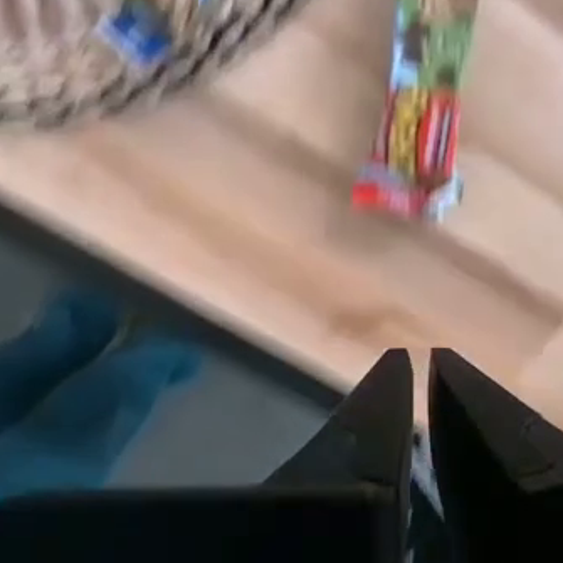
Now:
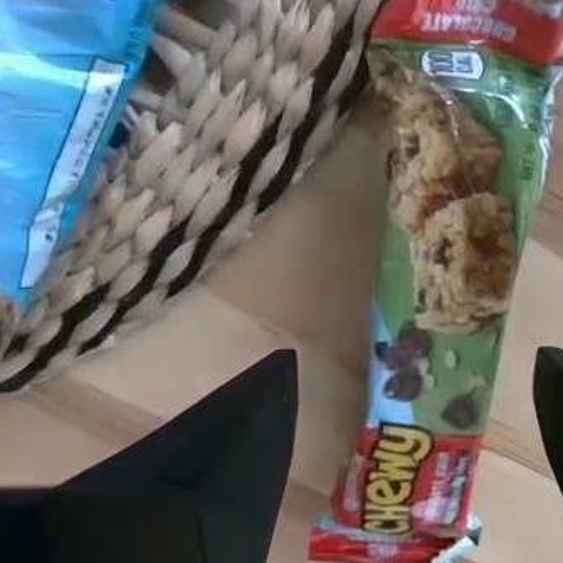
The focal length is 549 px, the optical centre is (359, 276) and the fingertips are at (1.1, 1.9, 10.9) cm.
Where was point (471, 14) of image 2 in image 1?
out of view
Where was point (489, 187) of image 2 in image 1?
out of view
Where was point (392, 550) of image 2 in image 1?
[405, 197]
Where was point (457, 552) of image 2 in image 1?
[446, 206]
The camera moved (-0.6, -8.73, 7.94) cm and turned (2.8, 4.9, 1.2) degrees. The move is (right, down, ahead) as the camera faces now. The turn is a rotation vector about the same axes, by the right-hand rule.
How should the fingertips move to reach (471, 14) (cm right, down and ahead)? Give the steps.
Match in image 1: out of view, so can't triangulate
Estimated depth ≈ 9.8 cm
Right of the camera = (x - centre x) * depth / focal length = (471 - 359) * 9.8 / 549 = 2.0 cm
Down from the camera = (y - centre y) * depth / focal length = (14 - 276) * 9.8 / 549 = -4.7 cm
From the fingertips = (right, down, depth) - fingertips = (2.0, -4.7, 9.8) - (1.1, 1.9, 10.9) = (0.9, -6.6, -1.1) cm
Between the fingers? no
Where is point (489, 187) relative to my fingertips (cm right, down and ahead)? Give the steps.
Match in image 1: out of view, so can't triangulate
Estimated depth ≈ 10.6 cm
Right of the camera = (x - centre x) * depth / focal length = (489 - 359) * 10.6 / 549 = 2.5 cm
Down from the camera = (y - centre y) * depth / focal length = (187 - 276) * 10.6 / 549 = -1.7 cm
From the fingertips = (right, down, depth) - fingertips = (2.5, -1.7, 10.6) - (1.1, 1.9, 10.9) = (1.4, -3.6, -0.3) cm
Between the fingers? no
